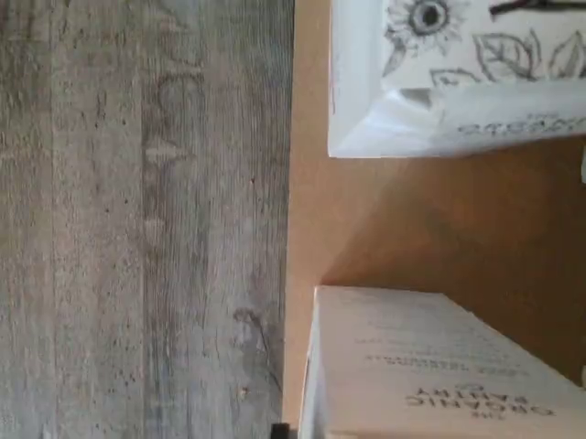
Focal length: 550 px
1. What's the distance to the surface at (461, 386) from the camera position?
12.7 centimeters
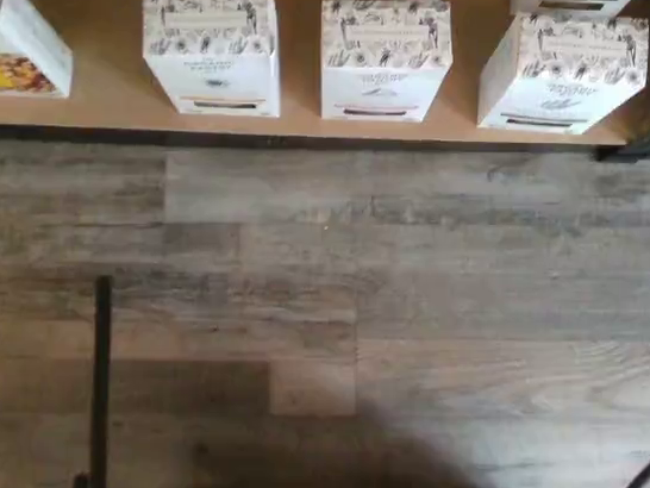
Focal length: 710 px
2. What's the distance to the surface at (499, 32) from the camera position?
86.7 centimeters
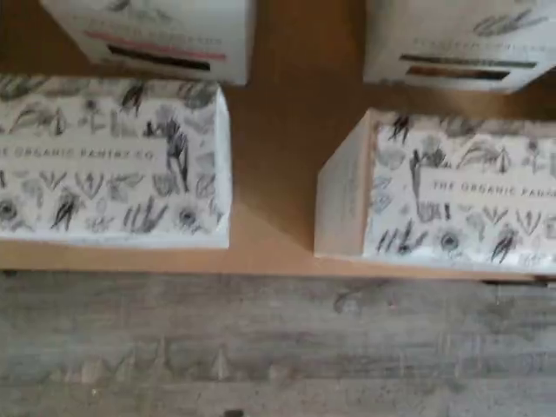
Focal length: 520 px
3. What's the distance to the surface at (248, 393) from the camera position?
45.4 centimeters
